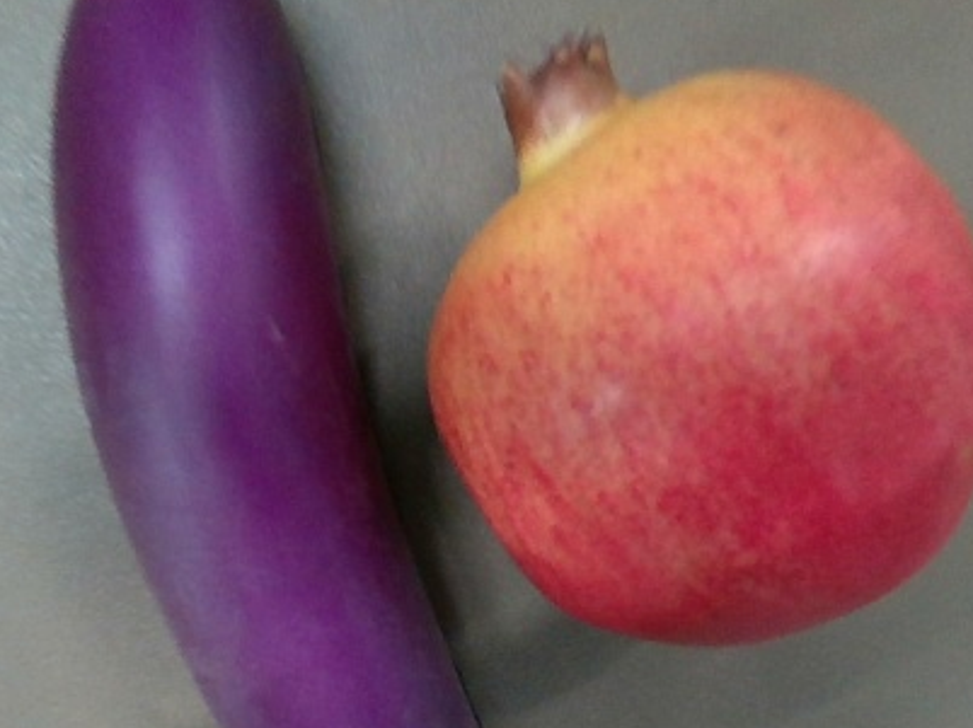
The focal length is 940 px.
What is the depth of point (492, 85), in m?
0.16
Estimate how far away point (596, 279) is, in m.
0.11
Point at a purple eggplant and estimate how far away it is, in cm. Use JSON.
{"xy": [194, 245], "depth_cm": 12.6}
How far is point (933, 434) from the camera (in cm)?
11.1
